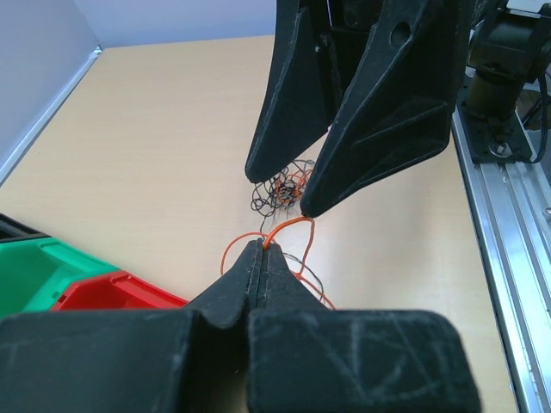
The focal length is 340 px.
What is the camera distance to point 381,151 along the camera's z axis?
155mm

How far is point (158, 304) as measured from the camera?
34.3 centimetres

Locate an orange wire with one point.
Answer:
(289, 221)

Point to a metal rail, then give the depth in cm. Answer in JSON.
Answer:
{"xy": [495, 224], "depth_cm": 38.5}

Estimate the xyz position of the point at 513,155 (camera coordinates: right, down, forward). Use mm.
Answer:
(303, -72, 429)

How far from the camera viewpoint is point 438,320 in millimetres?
34

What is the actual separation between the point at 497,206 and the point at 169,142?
18.74 inches

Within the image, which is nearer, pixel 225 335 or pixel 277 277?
pixel 225 335

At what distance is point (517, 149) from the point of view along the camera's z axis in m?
0.431

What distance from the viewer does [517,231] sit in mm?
376

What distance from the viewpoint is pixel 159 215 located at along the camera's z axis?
18.20 inches

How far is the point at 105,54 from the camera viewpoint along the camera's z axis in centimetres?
76.5

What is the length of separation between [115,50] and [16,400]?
90.5 cm

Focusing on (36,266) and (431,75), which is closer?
(431,75)

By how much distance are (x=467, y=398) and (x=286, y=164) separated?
0.522 feet

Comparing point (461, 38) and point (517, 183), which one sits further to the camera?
point (517, 183)

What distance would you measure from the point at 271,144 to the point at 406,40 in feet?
0.247

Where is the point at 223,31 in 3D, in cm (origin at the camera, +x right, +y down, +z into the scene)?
(-12.1, -39.8, 74.0)

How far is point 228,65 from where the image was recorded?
0.658 meters
